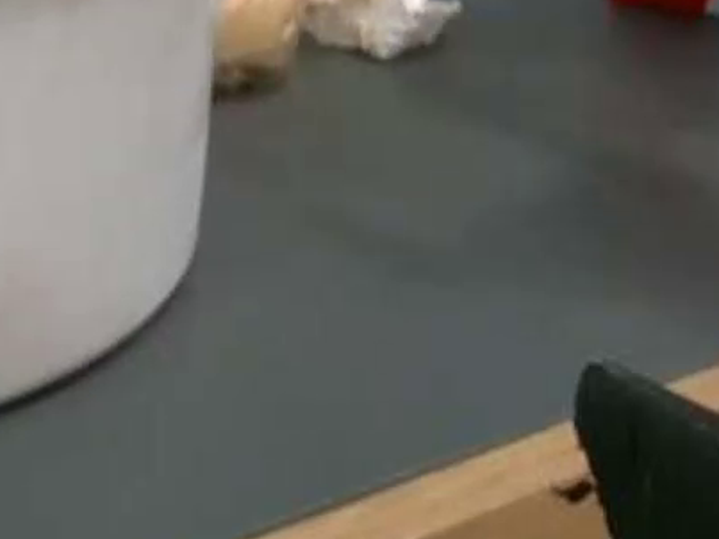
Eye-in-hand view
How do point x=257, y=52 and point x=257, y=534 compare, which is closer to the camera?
point x=257, y=534
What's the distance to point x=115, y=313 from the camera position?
24 cm
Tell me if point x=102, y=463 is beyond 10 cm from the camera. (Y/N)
Y
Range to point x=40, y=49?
19 cm
